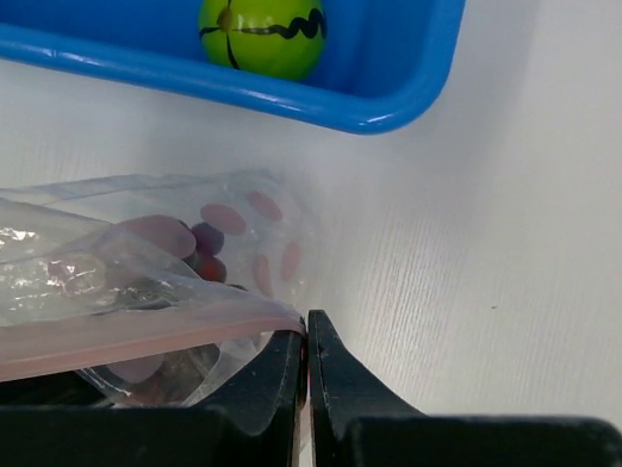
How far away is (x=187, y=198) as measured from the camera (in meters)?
0.36

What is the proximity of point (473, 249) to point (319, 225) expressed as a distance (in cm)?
12.3

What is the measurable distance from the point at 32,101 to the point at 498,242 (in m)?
0.38

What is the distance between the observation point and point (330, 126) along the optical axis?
0.25 metres

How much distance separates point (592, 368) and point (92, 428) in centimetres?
42.5

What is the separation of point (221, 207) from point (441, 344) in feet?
0.67

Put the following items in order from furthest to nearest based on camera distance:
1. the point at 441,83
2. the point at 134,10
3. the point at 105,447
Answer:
the point at 134,10
the point at 441,83
the point at 105,447

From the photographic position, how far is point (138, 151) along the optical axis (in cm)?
36.7

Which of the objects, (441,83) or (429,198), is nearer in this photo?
(441,83)

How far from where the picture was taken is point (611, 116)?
364mm

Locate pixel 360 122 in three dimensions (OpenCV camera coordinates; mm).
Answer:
(25, -57, 242)

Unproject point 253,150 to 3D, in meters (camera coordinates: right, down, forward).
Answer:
(-0.045, -0.064, 0.366)

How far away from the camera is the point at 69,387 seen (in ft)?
0.58

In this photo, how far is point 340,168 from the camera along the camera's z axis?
0.37 metres

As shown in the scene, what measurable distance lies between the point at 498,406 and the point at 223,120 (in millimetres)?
316

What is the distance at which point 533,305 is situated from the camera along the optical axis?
1.203 ft

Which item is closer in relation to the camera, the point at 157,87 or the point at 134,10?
the point at 157,87

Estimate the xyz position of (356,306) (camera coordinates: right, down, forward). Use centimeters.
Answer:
(3.6, 5.8, 36.8)

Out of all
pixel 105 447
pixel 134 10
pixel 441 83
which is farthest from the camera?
pixel 134 10

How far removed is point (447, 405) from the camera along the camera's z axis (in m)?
0.37

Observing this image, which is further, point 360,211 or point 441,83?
point 360,211

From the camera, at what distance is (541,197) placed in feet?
1.20

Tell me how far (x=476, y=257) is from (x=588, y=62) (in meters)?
0.17
